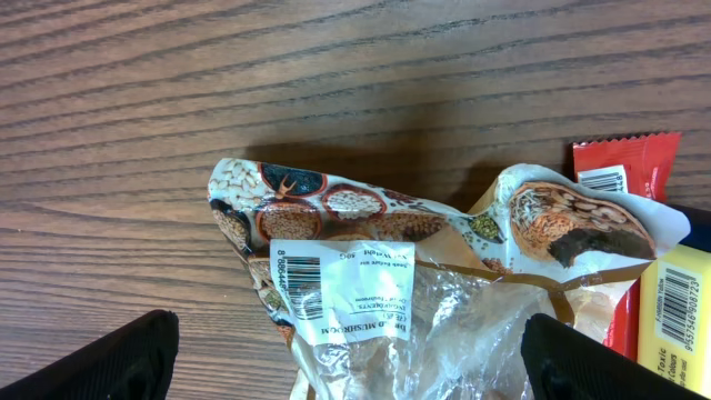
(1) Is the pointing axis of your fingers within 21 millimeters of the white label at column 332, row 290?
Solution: Yep.
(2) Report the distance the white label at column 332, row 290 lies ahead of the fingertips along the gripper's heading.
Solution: 2.6 centimeters.
